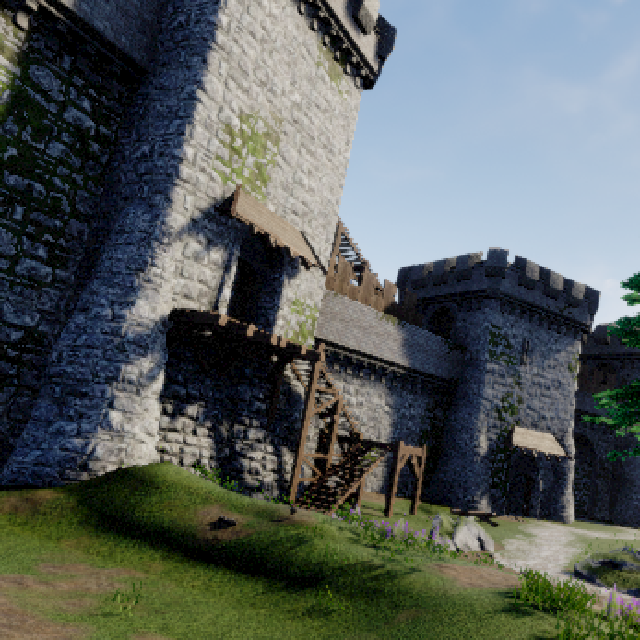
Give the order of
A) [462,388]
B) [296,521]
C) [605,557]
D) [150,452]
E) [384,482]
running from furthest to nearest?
[462,388] > [384,482] > [605,557] > [150,452] > [296,521]

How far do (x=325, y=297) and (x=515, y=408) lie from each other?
1698cm

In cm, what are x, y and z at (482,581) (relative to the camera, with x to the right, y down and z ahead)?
(349, 554, 1226)

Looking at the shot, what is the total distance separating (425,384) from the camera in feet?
120

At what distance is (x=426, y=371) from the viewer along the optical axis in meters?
36.4

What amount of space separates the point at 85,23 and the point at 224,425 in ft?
45.5

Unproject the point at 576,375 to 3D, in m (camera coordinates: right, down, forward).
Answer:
(19.27, 4.11, 42.07)

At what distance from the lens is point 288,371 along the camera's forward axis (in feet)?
83.3

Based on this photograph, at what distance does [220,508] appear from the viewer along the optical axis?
15.8 metres

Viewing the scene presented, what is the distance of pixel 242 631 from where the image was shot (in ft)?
33.6

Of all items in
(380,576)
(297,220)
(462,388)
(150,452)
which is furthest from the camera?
(462,388)

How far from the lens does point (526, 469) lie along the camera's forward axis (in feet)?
129

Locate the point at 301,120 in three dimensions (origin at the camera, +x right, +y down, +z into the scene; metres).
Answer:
(-0.63, -8.31, 24.70)

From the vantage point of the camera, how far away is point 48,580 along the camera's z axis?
11688mm

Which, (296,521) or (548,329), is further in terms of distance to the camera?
(548,329)

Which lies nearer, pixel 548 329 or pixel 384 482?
pixel 384 482

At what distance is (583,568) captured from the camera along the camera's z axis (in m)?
19.8

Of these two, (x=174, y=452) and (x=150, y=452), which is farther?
(x=174, y=452)

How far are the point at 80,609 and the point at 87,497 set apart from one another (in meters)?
6.19

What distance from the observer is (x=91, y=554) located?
13.9 metres

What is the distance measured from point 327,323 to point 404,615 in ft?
68.1

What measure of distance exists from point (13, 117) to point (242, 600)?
1475cm

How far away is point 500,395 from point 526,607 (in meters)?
29.4
